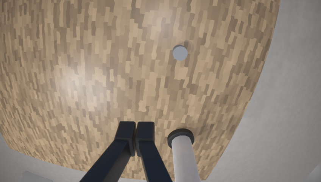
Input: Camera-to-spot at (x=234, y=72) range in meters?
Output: 0.411 m
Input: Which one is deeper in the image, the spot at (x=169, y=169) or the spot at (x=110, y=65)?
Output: The spot at (x=169, y=169)
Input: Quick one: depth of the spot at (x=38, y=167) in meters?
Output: 1.700 m
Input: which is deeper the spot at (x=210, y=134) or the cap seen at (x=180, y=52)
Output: The spot at (x=210, y=134)
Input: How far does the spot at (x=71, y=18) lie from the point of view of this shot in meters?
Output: 0.324 m
